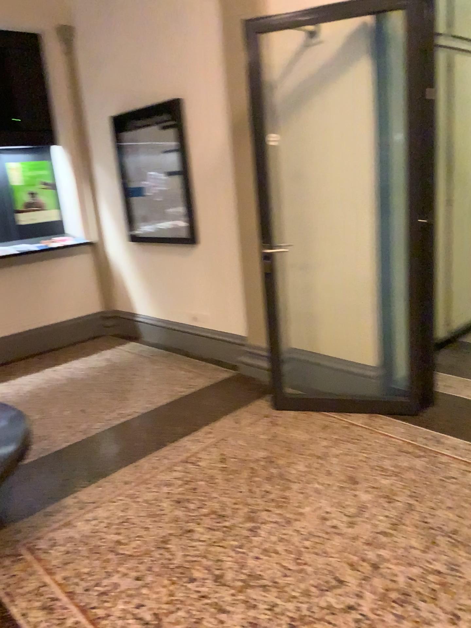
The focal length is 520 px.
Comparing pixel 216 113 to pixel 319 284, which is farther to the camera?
pixel 216 113

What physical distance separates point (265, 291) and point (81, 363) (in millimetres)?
2186

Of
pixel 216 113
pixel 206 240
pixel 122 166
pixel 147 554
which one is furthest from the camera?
pixel 122 166

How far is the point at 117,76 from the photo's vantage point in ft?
14.7

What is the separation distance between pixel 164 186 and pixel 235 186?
36.6 inches

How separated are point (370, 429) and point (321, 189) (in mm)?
1486

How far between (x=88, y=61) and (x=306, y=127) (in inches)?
105

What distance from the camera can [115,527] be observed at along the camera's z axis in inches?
91.3

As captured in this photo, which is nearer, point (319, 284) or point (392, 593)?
point (392, 593)

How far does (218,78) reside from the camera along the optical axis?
3.65 meters

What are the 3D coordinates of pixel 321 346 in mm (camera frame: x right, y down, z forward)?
(596, 266, 3578)

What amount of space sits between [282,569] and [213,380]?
6.61ft

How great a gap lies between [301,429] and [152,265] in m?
2.35

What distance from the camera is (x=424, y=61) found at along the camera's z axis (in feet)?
9.29

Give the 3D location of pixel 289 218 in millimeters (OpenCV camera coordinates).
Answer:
(371, -598, 3514)

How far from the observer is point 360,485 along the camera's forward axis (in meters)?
2.45

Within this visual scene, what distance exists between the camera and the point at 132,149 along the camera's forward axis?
4.55 m

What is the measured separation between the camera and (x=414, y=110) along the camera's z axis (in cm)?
279

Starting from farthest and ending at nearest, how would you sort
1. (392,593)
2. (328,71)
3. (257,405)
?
(257,405)
(328,71)
(392,593)

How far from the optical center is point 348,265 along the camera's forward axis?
328 cm

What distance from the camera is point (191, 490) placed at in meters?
2.54

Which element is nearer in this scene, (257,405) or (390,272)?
(390,272)

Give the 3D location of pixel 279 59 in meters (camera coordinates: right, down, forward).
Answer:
(0.28, -1.55, 3.26)
